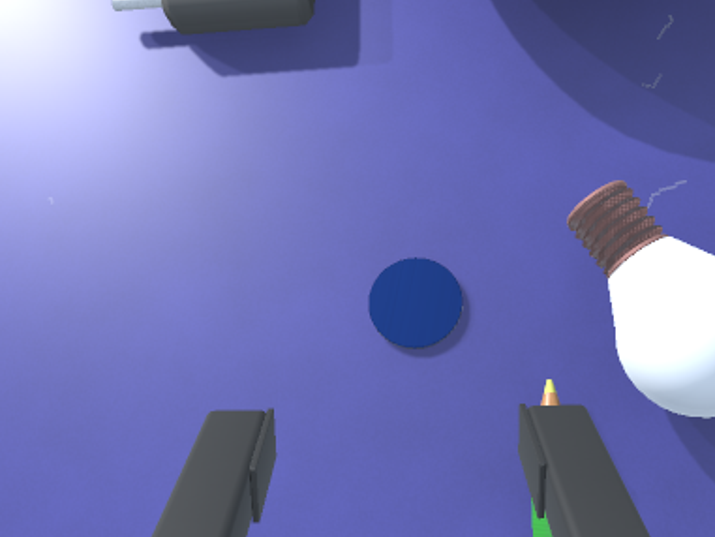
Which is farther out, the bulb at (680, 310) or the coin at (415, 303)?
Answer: coin
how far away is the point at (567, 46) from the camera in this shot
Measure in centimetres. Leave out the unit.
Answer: 23.7
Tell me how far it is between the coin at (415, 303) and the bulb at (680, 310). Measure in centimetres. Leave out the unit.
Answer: 6.5
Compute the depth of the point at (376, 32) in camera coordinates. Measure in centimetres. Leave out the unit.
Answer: 24.7
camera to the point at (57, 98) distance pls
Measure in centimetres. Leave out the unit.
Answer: 25.5
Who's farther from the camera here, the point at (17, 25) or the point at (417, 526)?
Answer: point at (17, 25)
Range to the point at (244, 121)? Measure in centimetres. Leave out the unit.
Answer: 24.4
